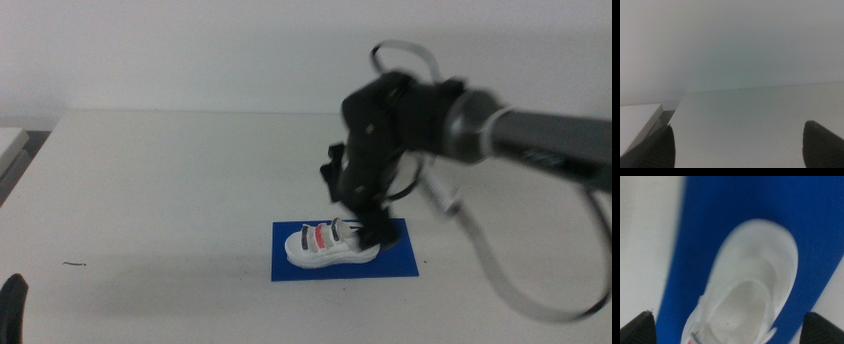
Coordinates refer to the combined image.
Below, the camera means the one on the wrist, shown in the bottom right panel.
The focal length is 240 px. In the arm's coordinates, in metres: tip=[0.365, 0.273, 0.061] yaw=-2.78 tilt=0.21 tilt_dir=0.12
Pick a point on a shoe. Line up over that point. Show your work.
Shoe: at (747, 294)
Spot straight below the gripper: (736, 296)
Gap right in the picture ≈ 0.007 m
Gap up in the picture ≈ 0.003 m
Picture right, in the arm's axes = (cos(yaw), sin(yaw)) = (cos(-2.78), sin(-2.78)) = (-0.935, -0.354)
Picture up, in the arm's axes = (-sin(yaw), cos(yaw)) = (0.354, -0.935)
Move = gap right · picture right + gap up · picture up = 0.007 · (-0.935, -0.354) + 0.003 · (0.354, -0.935) = (-0.005, -0.005) m
Target = tip + move = (0.365, 0.273) + (-0.005, -0.005) = (0.360, 0.268) m
Distance to move = √((-0.005)² + (-0.005)²) = 0.007 m
Lined up already (within 0.02 m)? 0.007 < 0.02, so yes
